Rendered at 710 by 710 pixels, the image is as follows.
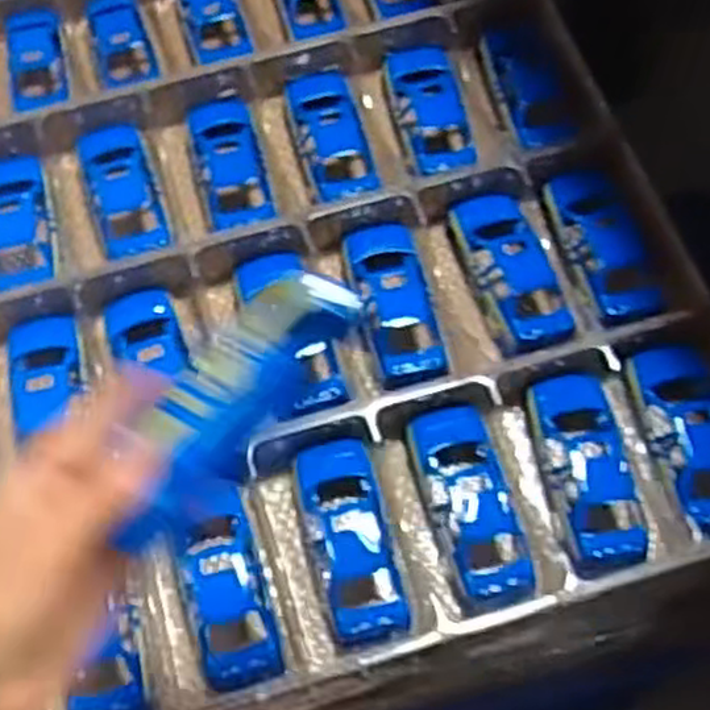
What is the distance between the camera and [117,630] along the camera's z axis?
57.2cm

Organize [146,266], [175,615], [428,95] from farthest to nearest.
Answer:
[428,95] → [146,266] → [175,615]

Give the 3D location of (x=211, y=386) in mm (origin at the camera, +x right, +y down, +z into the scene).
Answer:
(-53, 12, 349)

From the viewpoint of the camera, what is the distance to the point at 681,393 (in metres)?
0.641

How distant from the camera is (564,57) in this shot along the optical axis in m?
0.736

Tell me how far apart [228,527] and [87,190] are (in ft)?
0.962

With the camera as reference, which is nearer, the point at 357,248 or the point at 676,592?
the point at 357,248

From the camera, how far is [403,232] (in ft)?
2.211

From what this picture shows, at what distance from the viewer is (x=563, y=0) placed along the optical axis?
1.380m

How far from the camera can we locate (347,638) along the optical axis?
0.558m

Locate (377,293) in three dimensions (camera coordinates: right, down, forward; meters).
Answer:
(0.015, -0.043, 0.666)

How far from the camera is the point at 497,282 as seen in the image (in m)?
0.667

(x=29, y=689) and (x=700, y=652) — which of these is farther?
(x=700, y=652)

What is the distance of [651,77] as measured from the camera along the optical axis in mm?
1267

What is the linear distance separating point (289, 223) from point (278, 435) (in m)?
0.155

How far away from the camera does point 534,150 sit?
707mm

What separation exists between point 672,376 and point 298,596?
28.4cm

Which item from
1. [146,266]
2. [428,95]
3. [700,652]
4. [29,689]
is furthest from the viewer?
[700,652]

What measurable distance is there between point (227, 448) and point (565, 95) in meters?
0.454

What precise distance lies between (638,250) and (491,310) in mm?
110

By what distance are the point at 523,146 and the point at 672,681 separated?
532mm

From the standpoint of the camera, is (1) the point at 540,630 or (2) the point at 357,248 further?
(1) the point at 540,630

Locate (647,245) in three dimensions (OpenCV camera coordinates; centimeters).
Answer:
(20.2, -7.5, 67.0)
